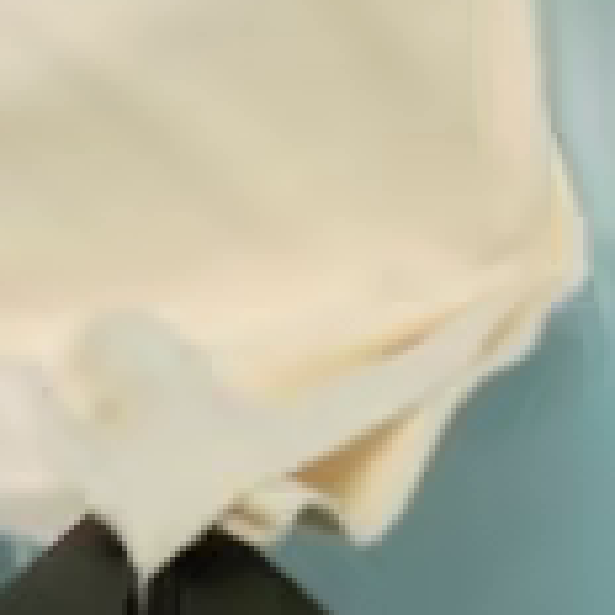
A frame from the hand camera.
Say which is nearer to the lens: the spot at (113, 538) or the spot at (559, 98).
spot at (113, 538)
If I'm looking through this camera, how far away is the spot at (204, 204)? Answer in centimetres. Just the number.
34.3
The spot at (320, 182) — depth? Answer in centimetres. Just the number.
33.5
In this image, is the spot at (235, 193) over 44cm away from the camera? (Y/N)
N.
